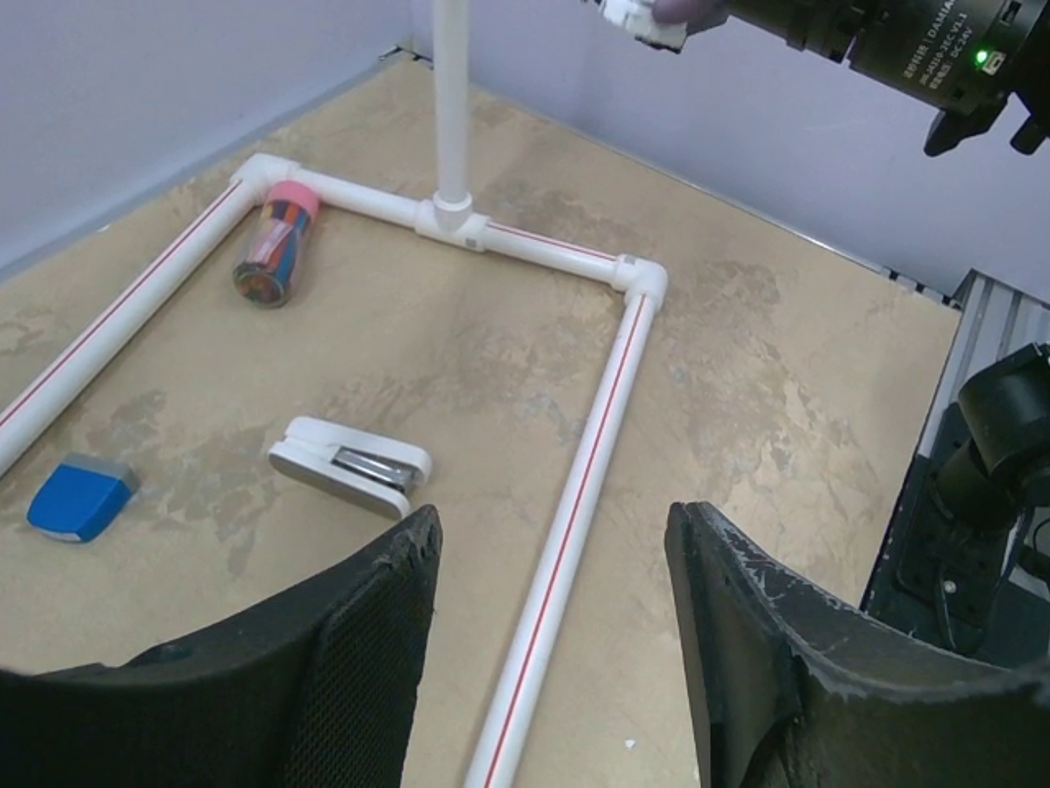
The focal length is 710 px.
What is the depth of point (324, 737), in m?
0.083
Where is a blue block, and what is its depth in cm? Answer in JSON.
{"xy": [91, 485], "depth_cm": 44.4}
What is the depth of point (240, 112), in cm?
71.6
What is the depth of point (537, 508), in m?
0.505
